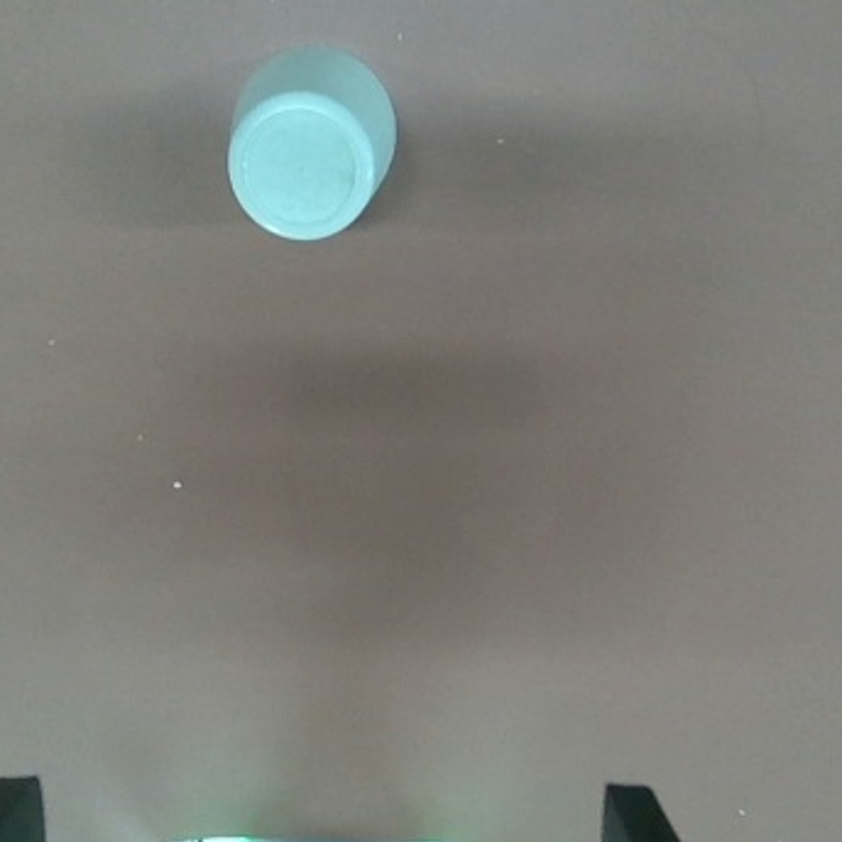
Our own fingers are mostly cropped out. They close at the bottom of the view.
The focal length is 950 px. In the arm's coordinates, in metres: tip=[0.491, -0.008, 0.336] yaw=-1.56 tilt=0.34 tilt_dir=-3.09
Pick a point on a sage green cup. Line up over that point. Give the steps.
Sage green cup: pixel (309, 145)
Going straight down, the gripper lands at: (356, 278)
Offset right in the image ≈ -0.014 m
Offset up in the image ≈ 0.075 m
Image right, in the arm's axes = (cos(yaw), sin(yaw)) = (cos(-1.56), sin(-1.56)) = (0.011, -1.000)
Image up, in the arm's axes = (-sin(yaw), cos(yaw)) = (1.000, 0.011)
Move = offset right * image right + offset up * image up = -0.014 * (0.011, -1.000) + 0.075 * (1.000, 0.011) = (0.075, 0.015) m
Target = tip + move = (0.491, -0.008) + (0.075, 0.015) = (0.566, 0.007) m
Distance to move = sqrt(0.075^2 + 0.015^2) = 0.076 m
Lined up already (within 0.02 m)? 0.076 >= 0.02, so no
